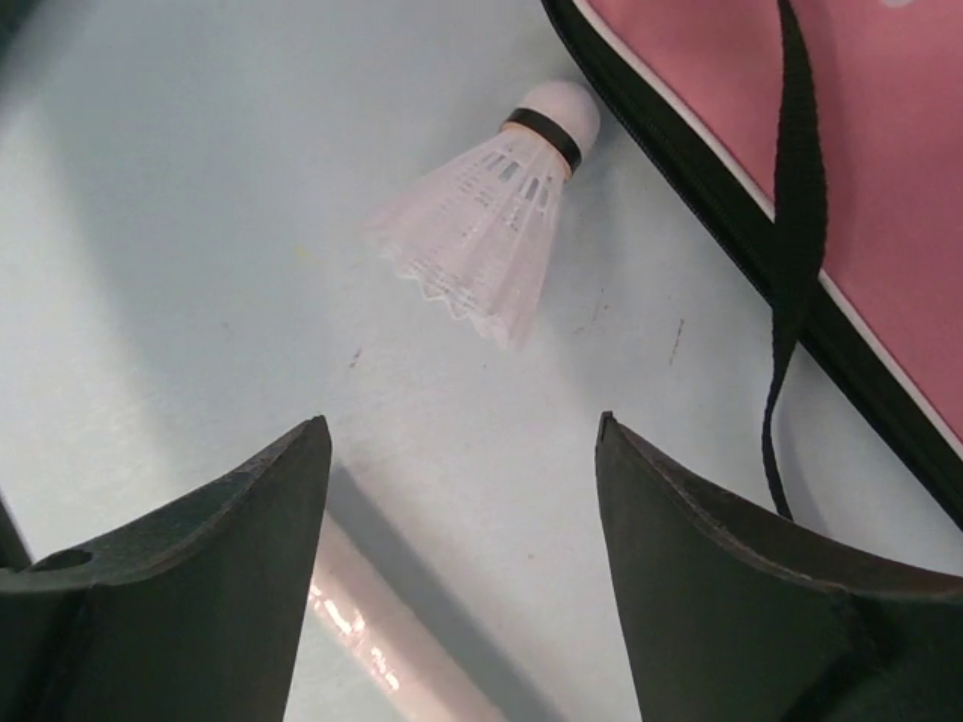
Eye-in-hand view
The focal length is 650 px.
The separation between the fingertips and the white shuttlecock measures 6.3 cm.
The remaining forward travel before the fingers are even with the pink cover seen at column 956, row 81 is 7.9 cm.
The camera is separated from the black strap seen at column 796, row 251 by 18.4 cm.
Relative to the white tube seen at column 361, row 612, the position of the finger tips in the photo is higher.
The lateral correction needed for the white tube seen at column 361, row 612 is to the left.
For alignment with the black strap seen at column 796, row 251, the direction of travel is right.
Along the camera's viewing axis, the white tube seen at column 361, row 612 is 22.6 cm out.
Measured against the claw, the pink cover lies right.
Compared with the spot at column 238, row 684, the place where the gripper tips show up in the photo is higher.
